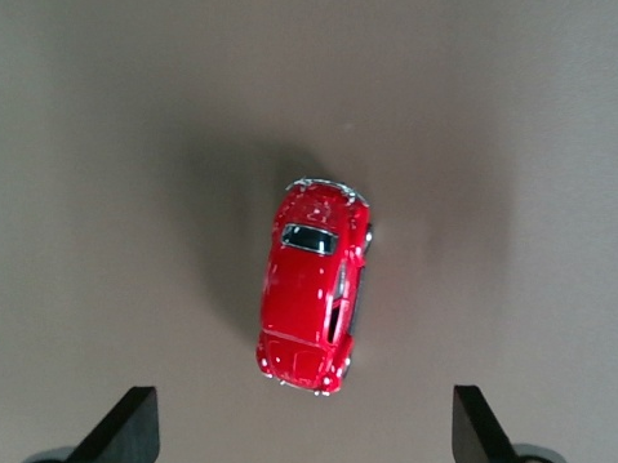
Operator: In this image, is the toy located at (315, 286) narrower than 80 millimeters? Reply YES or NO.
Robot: YES.
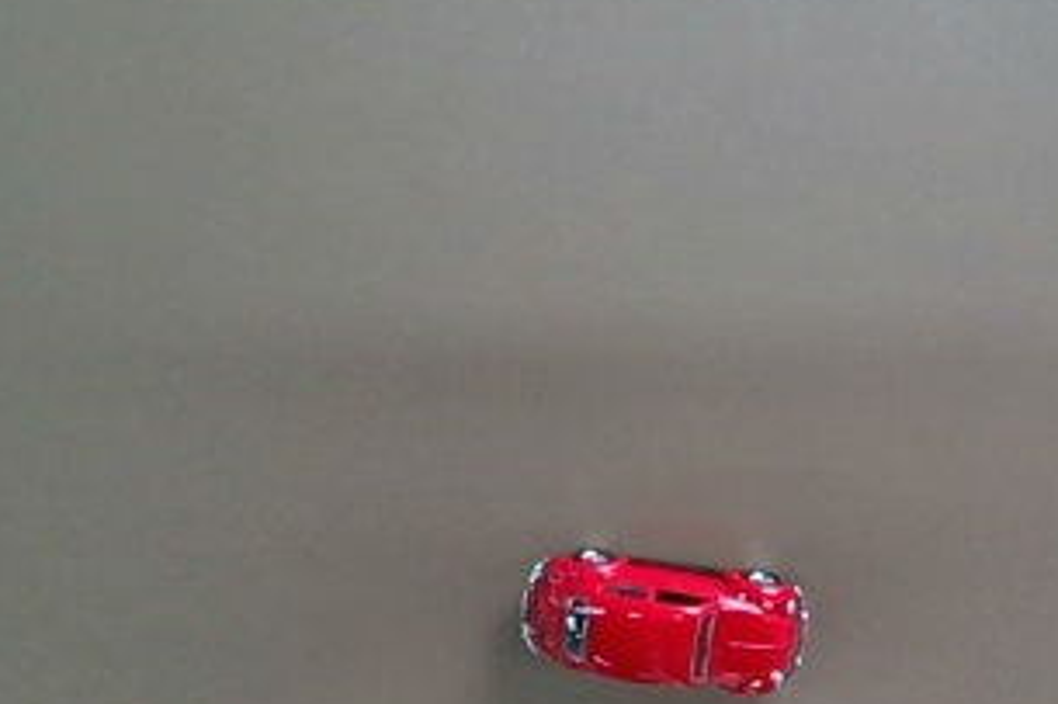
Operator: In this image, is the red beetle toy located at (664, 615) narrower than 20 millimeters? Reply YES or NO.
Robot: NO.
